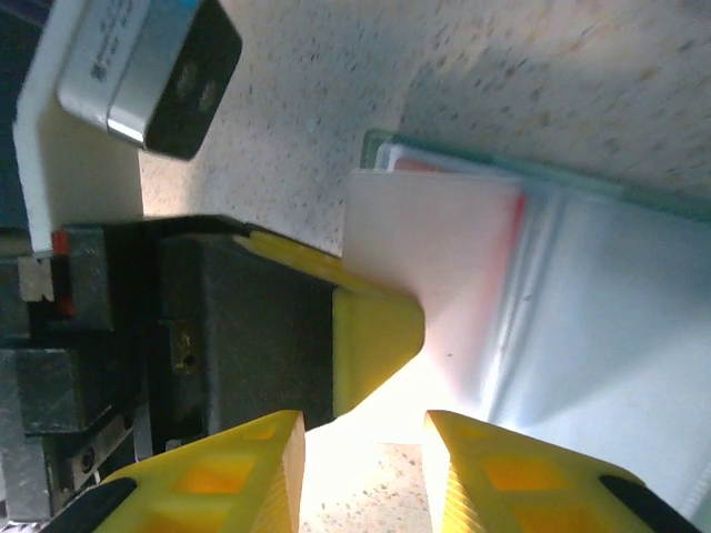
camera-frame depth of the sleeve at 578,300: 12.8 centimeters.
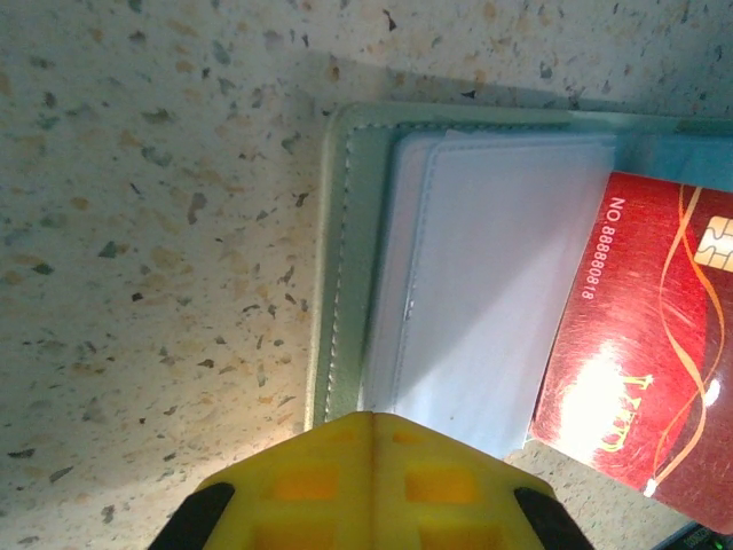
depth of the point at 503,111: 8.9 centimeters.
